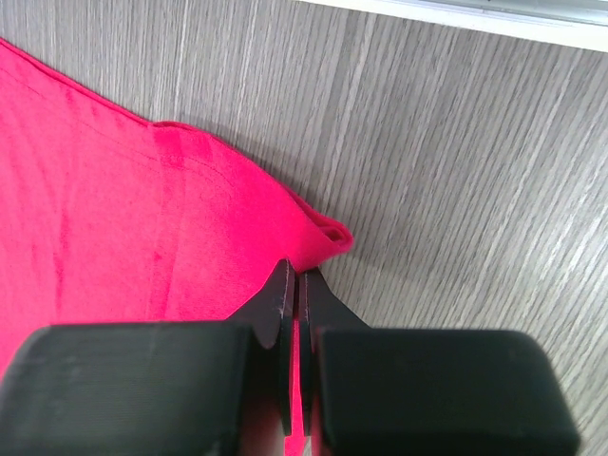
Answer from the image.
Tell me the distance between the camera and point (529, 121).
a) 12.0 cm
b) 21.4 cm
a
Next: point (13, 165) or point (405, 66), which is closer to the camera?
a) point (405, 66)
b) point (13, 165)
a
Point (38, 40) and point (364, 237): which one is nearer to the camera?
a) point (364, 237)
b) point (38, 40)
a
Depth to point (166, 104), please.
a) 18.8 cm
b) 11.7 cm
a
Depth reading at point (417, 125)?
a) 28.8 cm
b) 13.6 cm
b
